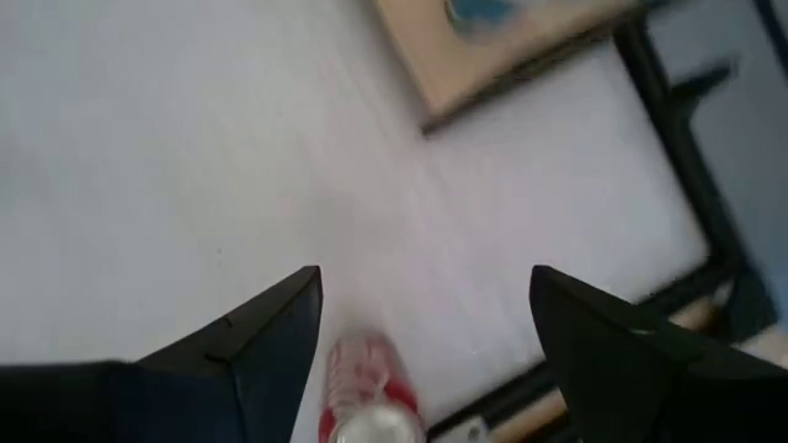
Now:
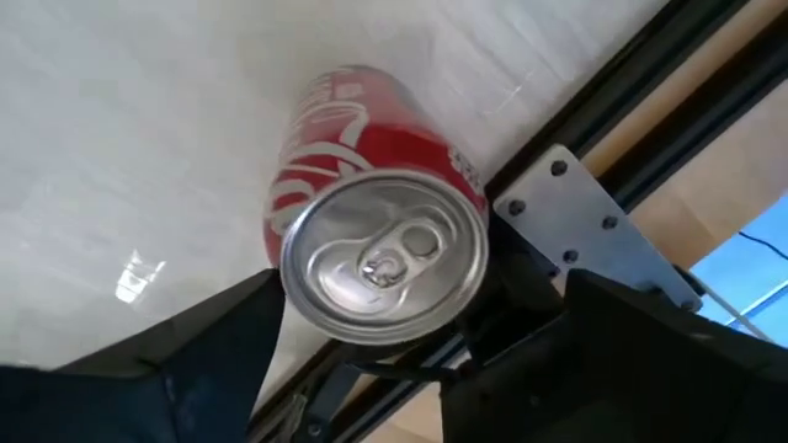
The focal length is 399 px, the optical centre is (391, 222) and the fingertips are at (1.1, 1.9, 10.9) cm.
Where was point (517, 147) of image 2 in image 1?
[451, 412]
